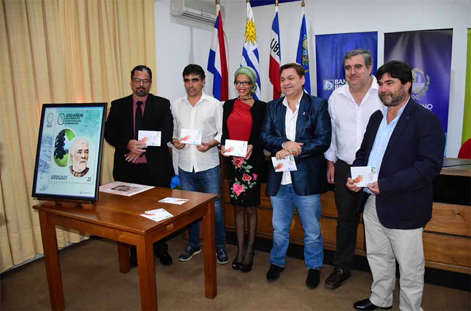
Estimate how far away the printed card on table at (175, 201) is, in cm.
220.1
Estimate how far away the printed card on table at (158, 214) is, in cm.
192.8
